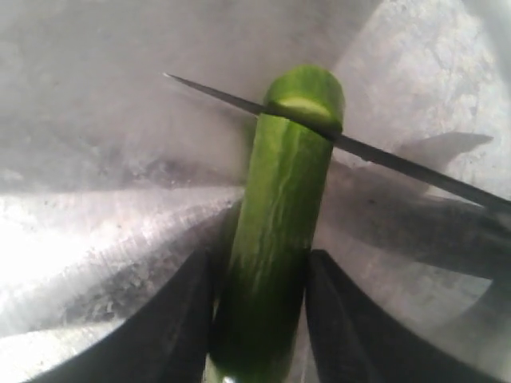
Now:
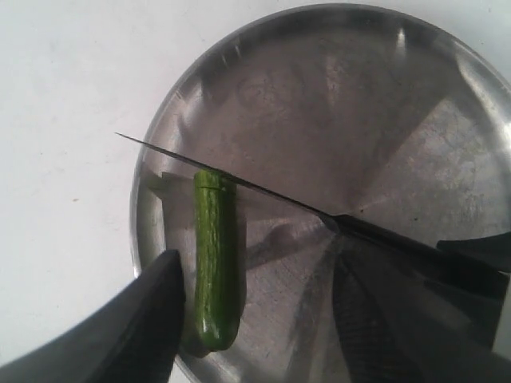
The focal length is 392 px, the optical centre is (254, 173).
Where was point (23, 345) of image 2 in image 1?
out of view
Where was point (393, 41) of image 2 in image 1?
out of view
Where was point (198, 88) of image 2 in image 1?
out of view
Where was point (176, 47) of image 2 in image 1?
out of view
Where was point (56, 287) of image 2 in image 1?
out of view
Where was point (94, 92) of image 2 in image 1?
out of view
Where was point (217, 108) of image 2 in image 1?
out of view
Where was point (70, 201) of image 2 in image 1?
out of view
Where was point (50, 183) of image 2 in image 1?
out of view
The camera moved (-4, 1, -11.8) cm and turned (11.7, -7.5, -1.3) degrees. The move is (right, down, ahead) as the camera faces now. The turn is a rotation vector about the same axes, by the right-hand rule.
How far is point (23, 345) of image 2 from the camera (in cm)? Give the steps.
Match in image 1: out of view, so can't triangulate
Estimated depth ≈ 22.1 cm
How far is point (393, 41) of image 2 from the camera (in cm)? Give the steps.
Match in image 1: out of view, so can't triangulate
Estimated depth ≈ 26.5 cm
